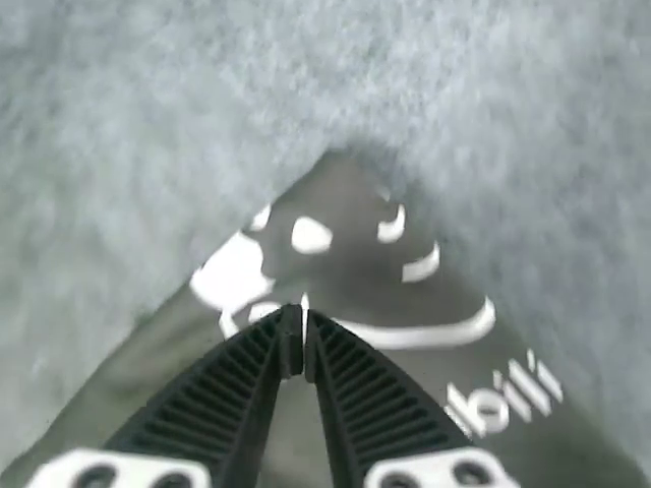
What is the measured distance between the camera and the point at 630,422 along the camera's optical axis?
17.3 cm

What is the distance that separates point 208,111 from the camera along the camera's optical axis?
5.13 inches

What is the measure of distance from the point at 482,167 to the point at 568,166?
2.6cm

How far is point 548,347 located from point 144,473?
0.137 meters

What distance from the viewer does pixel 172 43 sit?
124 millimetres

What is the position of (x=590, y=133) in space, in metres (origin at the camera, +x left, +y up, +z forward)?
(-0.075, 0.033, 0.136)

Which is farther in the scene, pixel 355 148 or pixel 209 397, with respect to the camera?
pixel 355 148

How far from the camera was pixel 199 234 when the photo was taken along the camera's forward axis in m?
0.143

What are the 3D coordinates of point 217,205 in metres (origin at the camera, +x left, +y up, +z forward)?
(0.036, 0.012, 0.140)

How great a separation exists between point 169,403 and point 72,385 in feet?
0.301

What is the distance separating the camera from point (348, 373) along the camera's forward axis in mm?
102

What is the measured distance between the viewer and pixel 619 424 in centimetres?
17.3

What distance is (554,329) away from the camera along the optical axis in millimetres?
158

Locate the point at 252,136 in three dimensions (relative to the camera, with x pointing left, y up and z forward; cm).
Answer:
(2.4, 3.1, 13.3)

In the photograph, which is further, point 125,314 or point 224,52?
point 125,314

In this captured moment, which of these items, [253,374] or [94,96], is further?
[94,96]

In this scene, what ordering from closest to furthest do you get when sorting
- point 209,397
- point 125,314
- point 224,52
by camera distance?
point 209,397 < point 224,52 < point 125,314

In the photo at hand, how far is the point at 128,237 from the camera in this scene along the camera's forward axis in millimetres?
142

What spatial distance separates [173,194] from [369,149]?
0.060m

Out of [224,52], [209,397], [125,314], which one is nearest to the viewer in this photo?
[209,397]

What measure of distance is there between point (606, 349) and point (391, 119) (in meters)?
0.111

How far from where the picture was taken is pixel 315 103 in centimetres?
13.0
